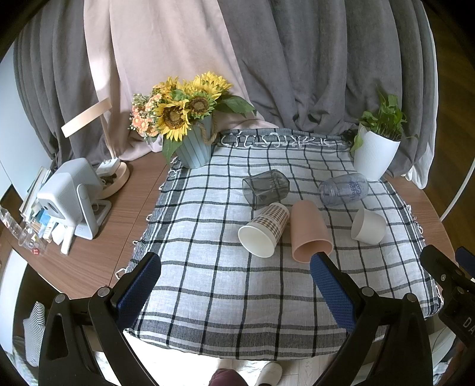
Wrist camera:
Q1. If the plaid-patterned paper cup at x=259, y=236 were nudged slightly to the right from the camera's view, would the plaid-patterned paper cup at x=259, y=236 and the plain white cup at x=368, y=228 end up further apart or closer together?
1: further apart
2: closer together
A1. 2

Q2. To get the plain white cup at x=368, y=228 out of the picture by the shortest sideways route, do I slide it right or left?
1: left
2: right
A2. 2

